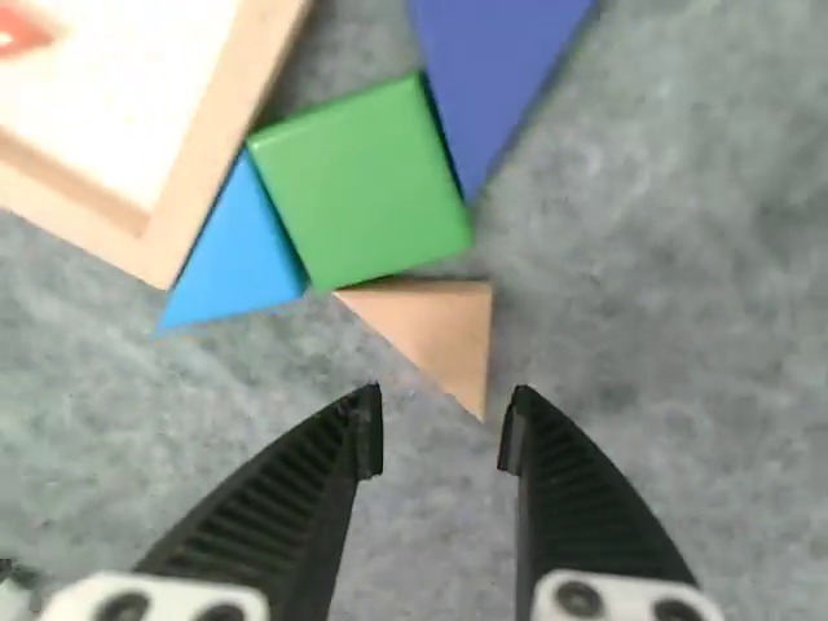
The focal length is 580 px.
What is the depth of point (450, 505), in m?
0.163
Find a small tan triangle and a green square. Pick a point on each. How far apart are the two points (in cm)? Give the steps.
Small tan triangle: pixel (435, 320), depth ≈ 12.9 cm
Green square: pixel (355, 171), depth ≈ 11.3 cm
Difference across the image ≈ 3.3 cm
Depth difference = 12.9 - 11.3 = 1.6 cm
Straight-line distance = sqrt(difference across the image^2 + depth difference^2) = sqrt(3.3^2 + 1.6^2) = 3.7 cm
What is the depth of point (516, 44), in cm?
10.1
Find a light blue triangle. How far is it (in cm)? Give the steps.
Pixel: (242, 268)
Edge pixels: (198, 238), (303, 290)
Size in pixels = sqrt((303 - 198)^2 + (290 - 238)^2) = 117 px
Physical size ≈ 2.4 cm
Depth = focal length * physical size / size in pixels = 580 * 2.4 / 117 = 11.9 cm
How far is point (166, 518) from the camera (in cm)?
17.1
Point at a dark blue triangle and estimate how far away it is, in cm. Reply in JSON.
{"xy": [493, 52], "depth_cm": 10.1}
